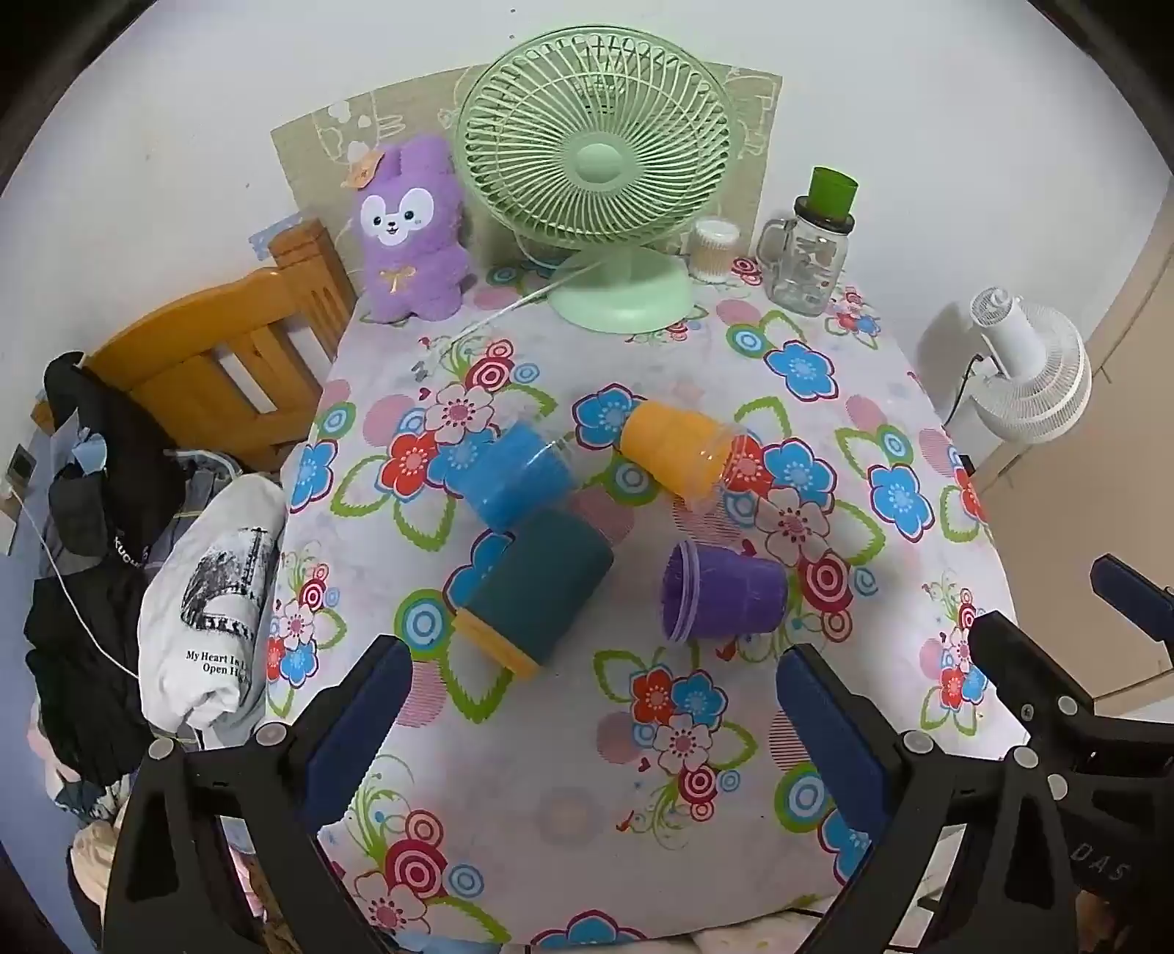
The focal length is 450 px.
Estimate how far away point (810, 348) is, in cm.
45.5
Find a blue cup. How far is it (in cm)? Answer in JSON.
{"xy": [511, 474], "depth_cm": 31.6}
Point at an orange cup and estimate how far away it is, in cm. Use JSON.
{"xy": [676, 448], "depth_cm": 32.3}
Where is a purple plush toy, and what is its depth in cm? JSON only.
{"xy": [412, 235], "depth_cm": 39.4}
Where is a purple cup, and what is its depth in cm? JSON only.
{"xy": [723, 595], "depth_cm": 26.5}
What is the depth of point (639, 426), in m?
0.345
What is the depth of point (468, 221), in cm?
47.3
